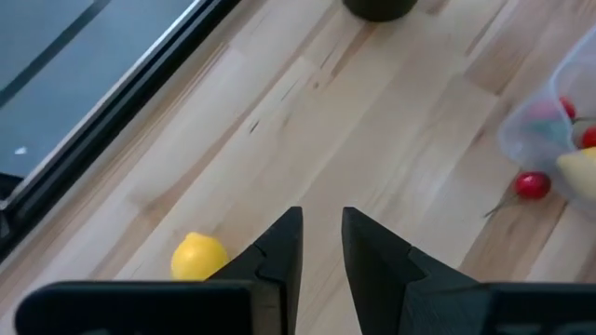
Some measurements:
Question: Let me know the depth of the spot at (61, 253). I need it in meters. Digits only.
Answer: 0.265

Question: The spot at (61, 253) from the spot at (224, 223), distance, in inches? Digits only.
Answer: 5.9

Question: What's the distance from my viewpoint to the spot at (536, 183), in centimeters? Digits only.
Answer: 22.9

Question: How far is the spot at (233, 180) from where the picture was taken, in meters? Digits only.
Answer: 0.269

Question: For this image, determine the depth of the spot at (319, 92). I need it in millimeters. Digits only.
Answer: 284

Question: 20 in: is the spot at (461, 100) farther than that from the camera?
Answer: nope

